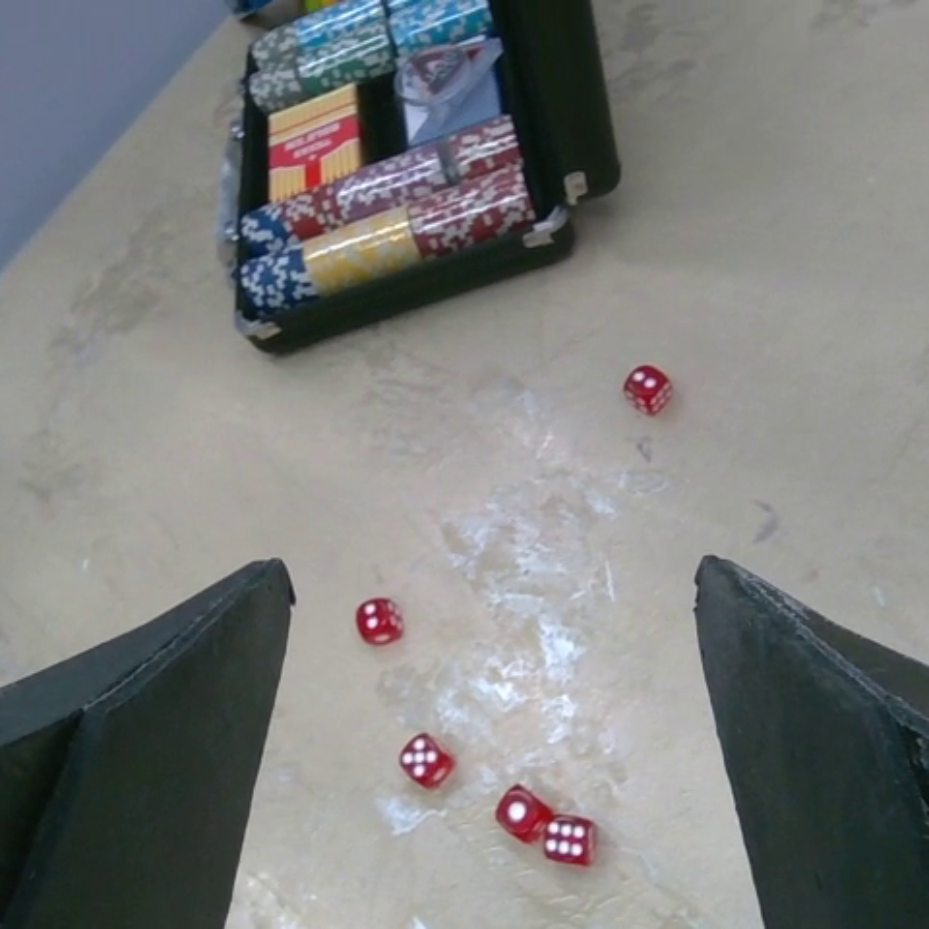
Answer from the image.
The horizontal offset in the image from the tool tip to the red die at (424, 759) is 2.8 centimeters left.
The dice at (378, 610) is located 26.3 centimeters from the end effector's fingertips.
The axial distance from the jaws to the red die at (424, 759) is 7.7 centimeters.
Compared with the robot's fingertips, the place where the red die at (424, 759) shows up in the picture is lower.
